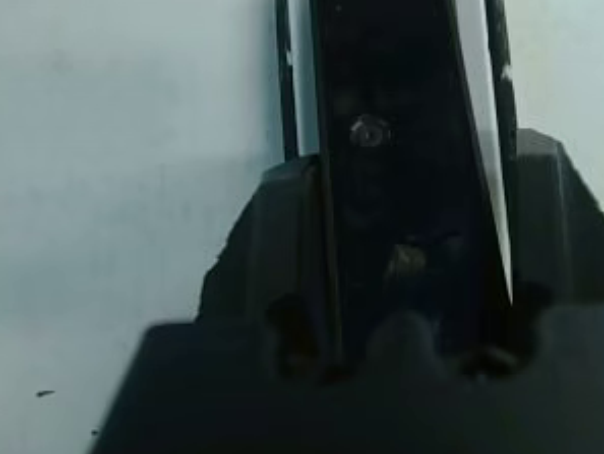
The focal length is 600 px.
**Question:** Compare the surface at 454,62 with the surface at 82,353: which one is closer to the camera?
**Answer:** The surface at 454,62.

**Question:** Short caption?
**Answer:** Dark gripper over a pale surface

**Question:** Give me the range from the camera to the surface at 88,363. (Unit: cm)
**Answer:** 15.4 cm.

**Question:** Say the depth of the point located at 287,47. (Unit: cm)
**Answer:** 12.9 cm.

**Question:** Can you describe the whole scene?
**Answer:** A dark gripper fills the bottom of the view, with a long black piece running up from it that has a round, screw-like detail. Thin dark bars run along both sides of the black piece. Behind it all is a plain, pale surface with a few small dark marks at the lower left.

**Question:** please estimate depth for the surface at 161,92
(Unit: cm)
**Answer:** 15.4 cm.

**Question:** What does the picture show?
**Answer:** A dimly lit close-up shows a dark gripper and a long black piece with a round, screw-like detail against a pale, mostly bare surface.

